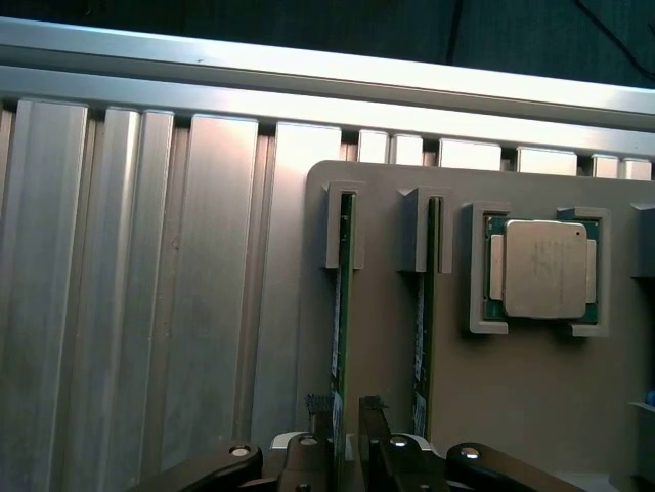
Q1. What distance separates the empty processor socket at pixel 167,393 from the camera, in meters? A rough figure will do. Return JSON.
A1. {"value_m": null}

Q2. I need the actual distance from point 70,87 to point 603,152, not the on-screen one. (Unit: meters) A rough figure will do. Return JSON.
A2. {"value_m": 0.26}

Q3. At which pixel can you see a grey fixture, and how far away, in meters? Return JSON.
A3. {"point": [512, 410], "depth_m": 0.19}

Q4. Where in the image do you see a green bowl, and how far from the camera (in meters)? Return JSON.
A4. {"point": null, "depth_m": null}

